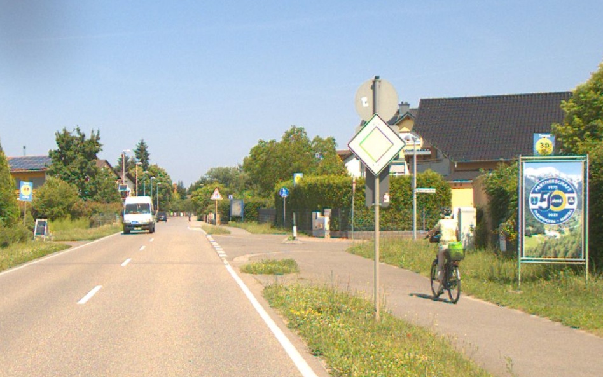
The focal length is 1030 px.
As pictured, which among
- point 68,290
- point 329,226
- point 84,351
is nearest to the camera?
point 84,351

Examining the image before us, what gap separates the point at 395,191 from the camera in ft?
188

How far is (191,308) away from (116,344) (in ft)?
15.0

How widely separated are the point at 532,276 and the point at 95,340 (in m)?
13.9

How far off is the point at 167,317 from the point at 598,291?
33.4ft

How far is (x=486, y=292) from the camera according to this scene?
21.8m

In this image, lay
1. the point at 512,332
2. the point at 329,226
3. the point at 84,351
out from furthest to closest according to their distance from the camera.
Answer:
the point at 329,226
the point at 512,332
the point at 84,351

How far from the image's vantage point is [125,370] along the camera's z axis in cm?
986

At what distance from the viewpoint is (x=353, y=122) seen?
14231 mm

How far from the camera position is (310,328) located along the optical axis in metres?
13.2

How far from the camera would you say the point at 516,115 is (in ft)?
213

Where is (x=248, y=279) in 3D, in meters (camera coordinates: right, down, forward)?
(-1.25, 2.02, 23.92)

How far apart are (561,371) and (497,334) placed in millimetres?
3208

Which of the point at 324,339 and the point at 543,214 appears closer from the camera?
the point at 324,339

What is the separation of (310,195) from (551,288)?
40.2 m

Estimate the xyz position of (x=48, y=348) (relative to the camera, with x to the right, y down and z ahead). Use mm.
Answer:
(-2869, 1724, 11421)

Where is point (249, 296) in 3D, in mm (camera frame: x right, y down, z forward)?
(-949, 1890, 18792)

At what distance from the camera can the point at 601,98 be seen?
27.3 metres

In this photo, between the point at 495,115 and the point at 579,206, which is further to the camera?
the point at 495,115

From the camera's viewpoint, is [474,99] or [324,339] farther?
[474,99]

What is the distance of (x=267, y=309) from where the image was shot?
16.4 m

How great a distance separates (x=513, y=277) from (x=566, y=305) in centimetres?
432

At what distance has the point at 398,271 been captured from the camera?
2733 cm
